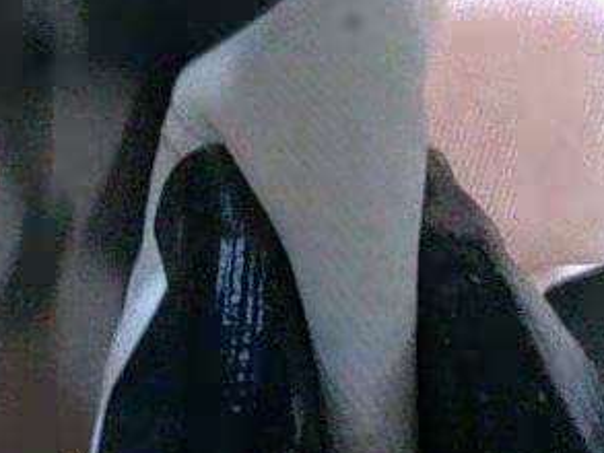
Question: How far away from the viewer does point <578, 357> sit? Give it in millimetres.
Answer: 65 millimetres, roughly.

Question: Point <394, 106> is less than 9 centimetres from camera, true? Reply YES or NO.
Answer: YES

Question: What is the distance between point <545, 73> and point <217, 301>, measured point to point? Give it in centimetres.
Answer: Just about 6.2 centimetres.

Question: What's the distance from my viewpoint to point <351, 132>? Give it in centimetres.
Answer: Maybe 6.8 centimetres.

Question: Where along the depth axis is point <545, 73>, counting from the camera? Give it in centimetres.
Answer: Estimated at 10.6 centimetres.

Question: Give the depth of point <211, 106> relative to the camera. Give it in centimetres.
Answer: I'd estimate 7.9 centimetres.

